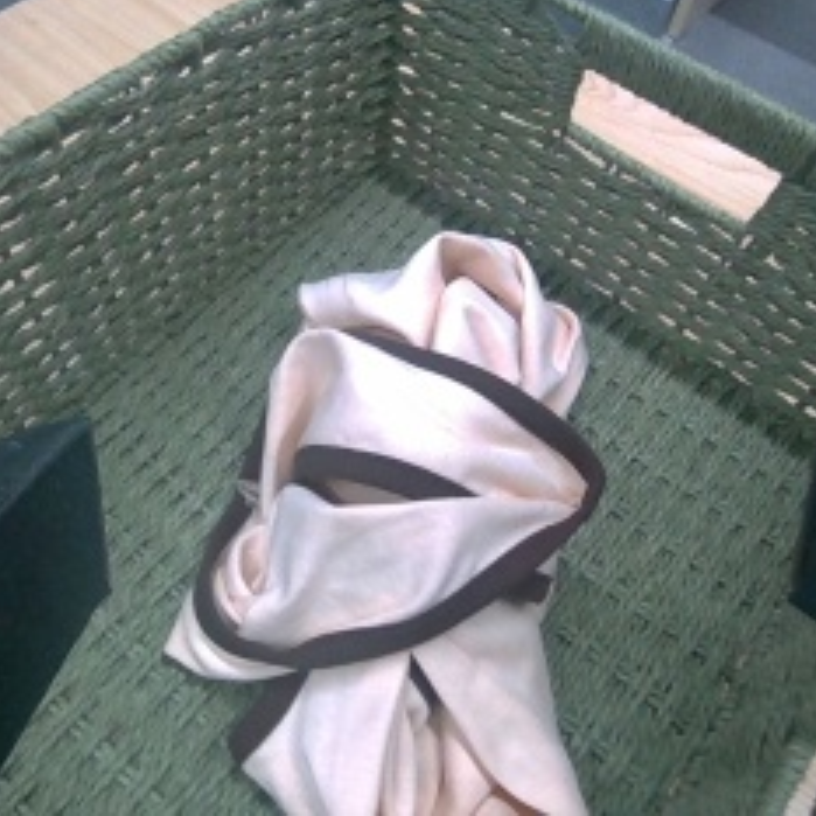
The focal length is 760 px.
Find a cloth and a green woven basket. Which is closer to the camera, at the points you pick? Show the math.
Cloth: at (422, 481), depth ~ 21.2 cm
Green woven basket: at (68, 281), depth ~ 25.2 cm
Compare the depths: 21.2 < 25.2
Closer to the camera: cloth
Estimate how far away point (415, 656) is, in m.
0.212
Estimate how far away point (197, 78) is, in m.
0.249
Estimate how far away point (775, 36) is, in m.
1.545
